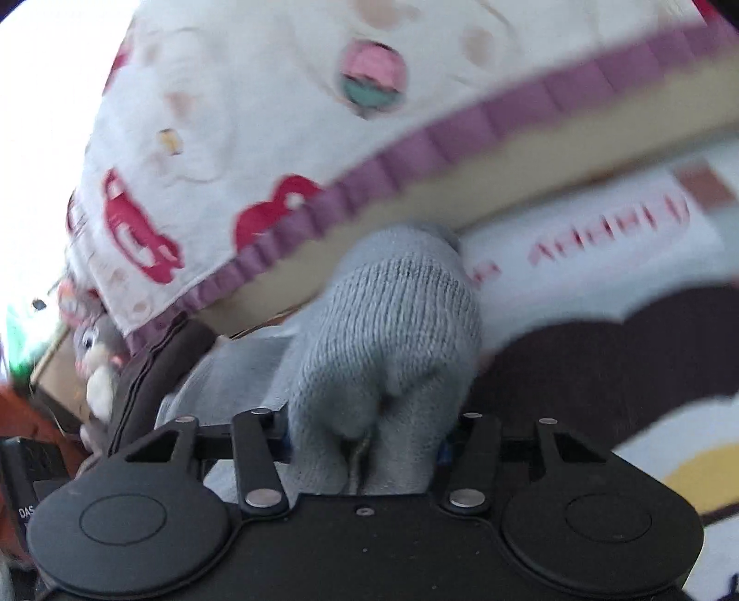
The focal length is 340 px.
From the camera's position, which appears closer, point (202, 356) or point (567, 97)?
point (567, 97)

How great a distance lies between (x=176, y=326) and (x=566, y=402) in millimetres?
537

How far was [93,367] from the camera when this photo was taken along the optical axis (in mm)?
646

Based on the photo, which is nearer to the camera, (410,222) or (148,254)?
(410,222)

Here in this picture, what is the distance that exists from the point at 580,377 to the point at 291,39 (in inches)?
14.65

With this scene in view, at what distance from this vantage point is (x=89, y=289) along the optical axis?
2.398 feet

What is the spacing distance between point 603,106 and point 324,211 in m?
0.33

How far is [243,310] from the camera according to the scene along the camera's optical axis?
0.59 metres

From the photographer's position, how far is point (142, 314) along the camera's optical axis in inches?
26.14

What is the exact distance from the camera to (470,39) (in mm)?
217

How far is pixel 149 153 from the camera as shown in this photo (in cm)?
39.4

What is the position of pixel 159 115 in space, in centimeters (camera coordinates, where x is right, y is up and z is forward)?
(-28.1, 27.7, 34.5)

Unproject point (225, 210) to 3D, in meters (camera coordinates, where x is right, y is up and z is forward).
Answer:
(-0.195, 0.151, 0.432)

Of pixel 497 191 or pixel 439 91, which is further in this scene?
pixel 497 191

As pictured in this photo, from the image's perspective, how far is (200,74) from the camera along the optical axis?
293mm

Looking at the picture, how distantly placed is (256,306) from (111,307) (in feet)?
1.38

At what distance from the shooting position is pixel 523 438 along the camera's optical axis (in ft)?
0.27
